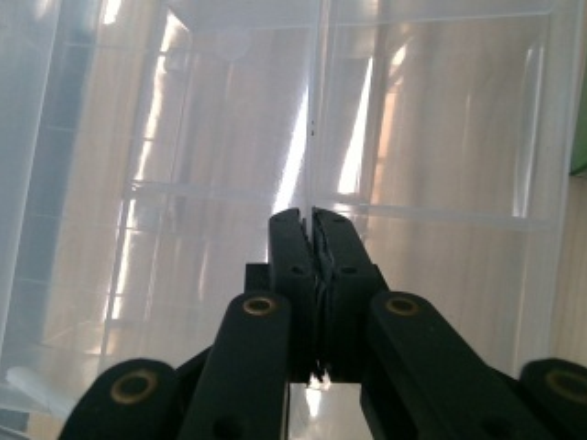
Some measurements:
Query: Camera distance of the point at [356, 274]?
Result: It's roughly 0.081 m from the lens.
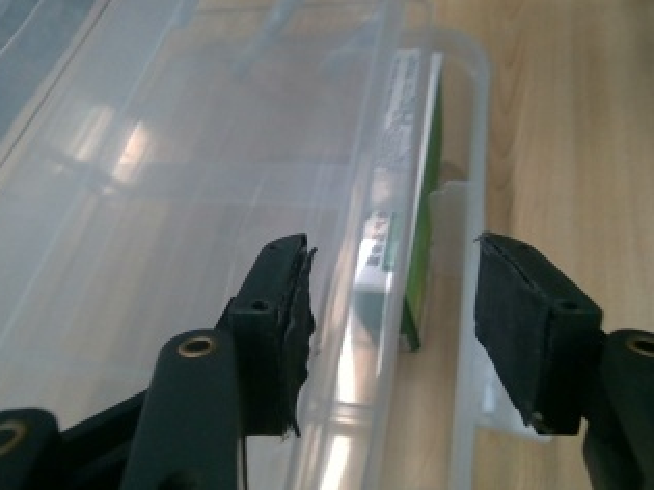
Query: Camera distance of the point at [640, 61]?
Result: It's roughly 0.315 m from the lens.
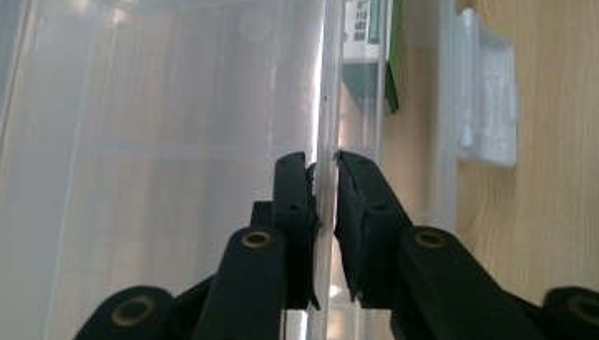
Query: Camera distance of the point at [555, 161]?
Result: It's roughly 0.229 m from the lens.
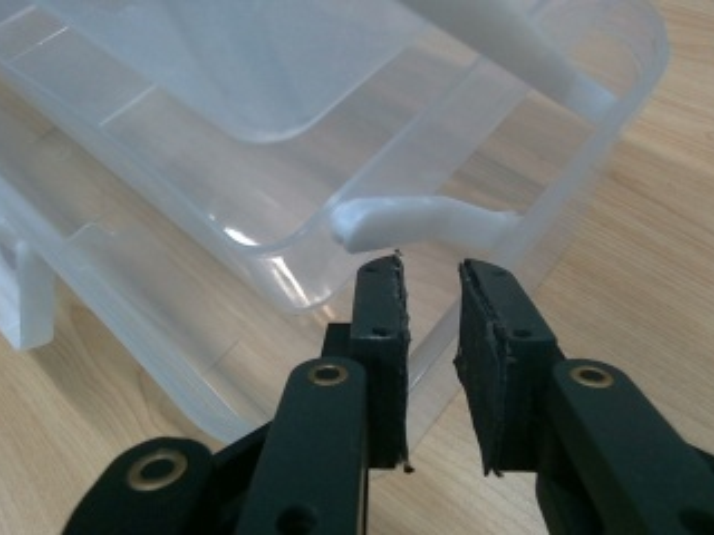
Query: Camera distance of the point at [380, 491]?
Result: It's roughly 0.186 m from the lens.
